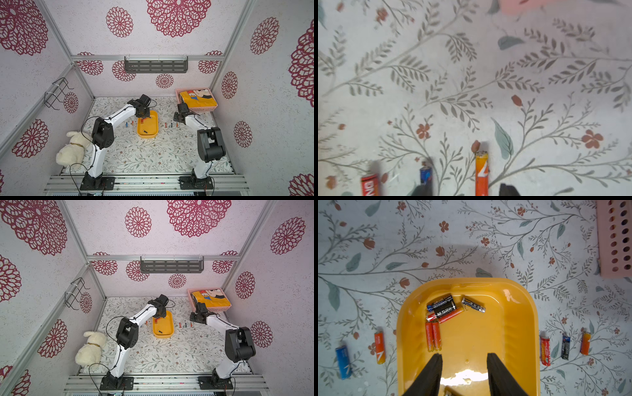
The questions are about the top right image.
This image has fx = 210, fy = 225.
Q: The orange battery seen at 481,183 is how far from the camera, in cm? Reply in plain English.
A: From the viewpoint of this photo, the orange battery seen at 481,183 is 17.0 centimetres away.
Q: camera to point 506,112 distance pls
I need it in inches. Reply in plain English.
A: Point 506,112 appears at a camera distance of 7.1 inches.
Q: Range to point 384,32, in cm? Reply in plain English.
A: Relative to the camera, point 384,32 sits at a depth of 19.6 centimetres.
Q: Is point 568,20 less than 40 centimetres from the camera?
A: Yes.
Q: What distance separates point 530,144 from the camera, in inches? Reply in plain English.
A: In this image, the depth of point 530,144 is roughly 7.0 inches.
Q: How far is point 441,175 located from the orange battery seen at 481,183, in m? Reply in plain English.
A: A string stretched from point 441,175 to the orange battery seen at 481,183 would measure 0.037 metres.
